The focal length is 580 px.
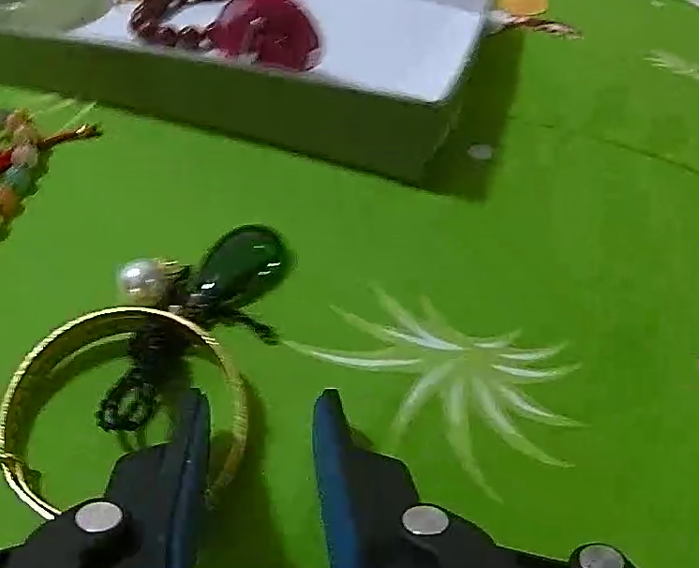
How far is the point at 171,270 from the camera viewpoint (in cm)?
15.5

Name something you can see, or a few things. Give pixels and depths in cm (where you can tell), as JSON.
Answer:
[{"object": "gold bangle", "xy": [22, 386]}, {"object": "grey tray", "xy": [161, 91], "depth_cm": 20.1}, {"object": "pearl", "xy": [140, 278], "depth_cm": 14.8}, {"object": "green pendant", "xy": [250, 260], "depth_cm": 16.3}]

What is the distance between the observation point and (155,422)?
0.432 ft

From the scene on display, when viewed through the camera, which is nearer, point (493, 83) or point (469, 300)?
point (469, 300)

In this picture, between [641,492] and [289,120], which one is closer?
[641,492]

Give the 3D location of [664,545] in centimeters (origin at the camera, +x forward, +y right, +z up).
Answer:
(11.9, 8.1, -6.5)

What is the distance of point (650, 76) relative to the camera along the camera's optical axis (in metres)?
0.283

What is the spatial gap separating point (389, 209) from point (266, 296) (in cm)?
5.3

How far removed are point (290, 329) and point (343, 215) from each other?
0.047 meters

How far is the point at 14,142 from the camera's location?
188 mm

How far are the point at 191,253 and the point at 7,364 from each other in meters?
0.063

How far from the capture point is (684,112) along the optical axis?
0.261 meters

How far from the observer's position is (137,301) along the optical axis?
0.148m

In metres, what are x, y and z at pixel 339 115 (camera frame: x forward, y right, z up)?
(0.184, -0.002, 0.055)

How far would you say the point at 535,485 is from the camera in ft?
0.425

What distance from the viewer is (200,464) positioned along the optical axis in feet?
0.301

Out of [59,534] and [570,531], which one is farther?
[570,531]

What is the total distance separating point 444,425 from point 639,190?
0.445 feet
